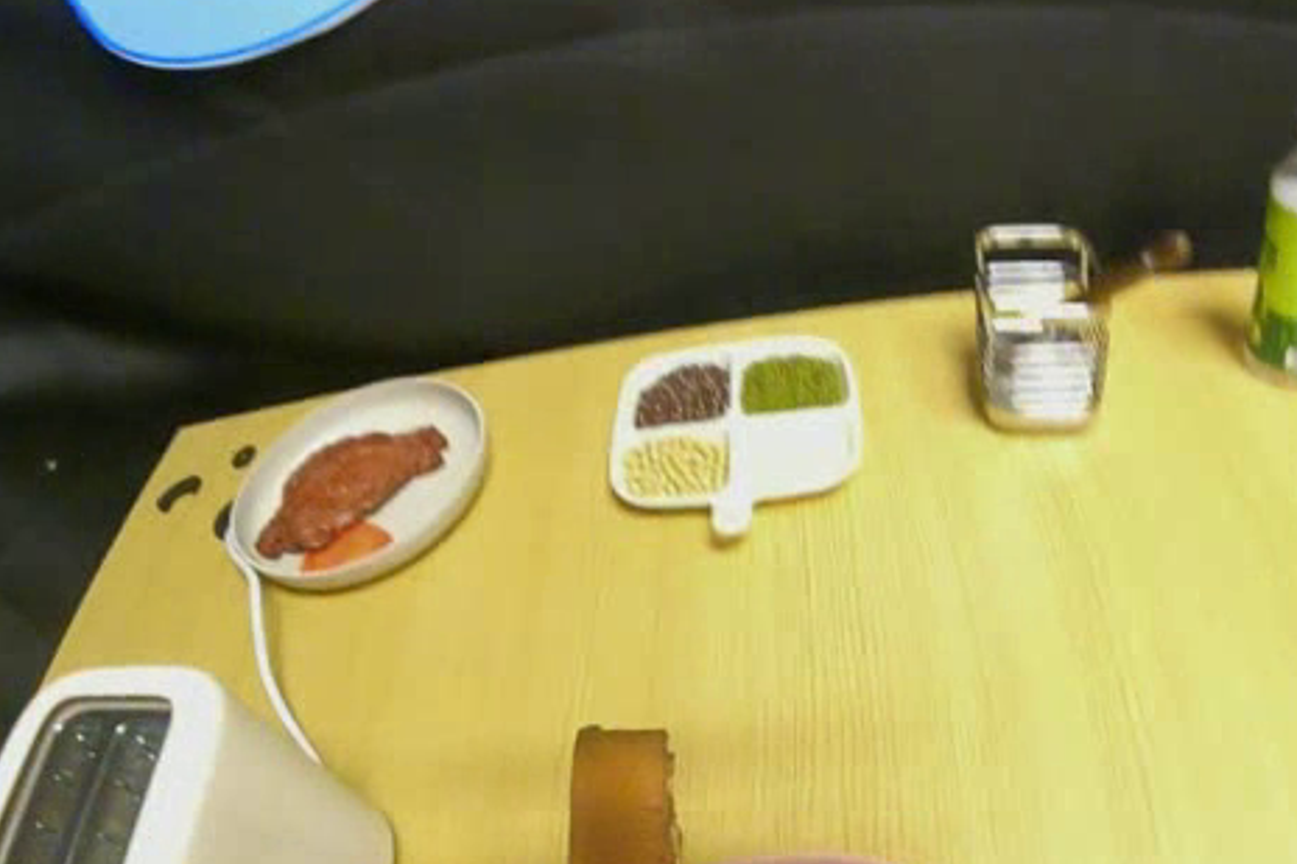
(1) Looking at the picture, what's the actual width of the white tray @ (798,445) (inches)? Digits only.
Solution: 6.2
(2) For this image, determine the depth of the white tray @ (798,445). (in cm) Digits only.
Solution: 53.5
